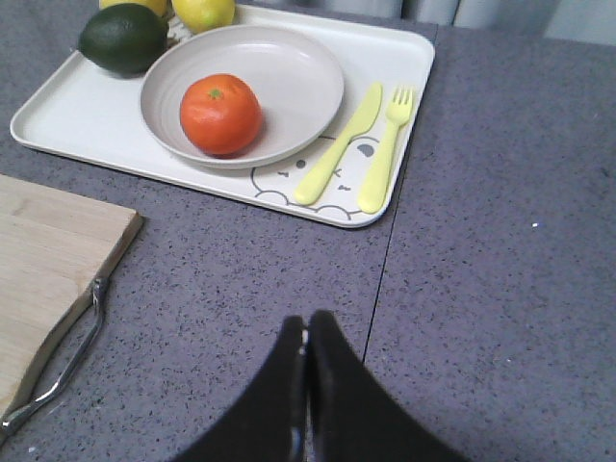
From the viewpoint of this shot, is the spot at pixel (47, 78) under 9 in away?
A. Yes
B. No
B
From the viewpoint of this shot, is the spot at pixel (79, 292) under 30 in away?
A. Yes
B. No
A
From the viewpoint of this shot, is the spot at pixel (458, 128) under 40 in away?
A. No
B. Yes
B
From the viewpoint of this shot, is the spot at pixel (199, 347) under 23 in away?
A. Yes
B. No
A
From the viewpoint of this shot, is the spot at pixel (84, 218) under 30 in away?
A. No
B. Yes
B
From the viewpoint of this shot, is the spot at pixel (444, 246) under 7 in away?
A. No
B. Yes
A
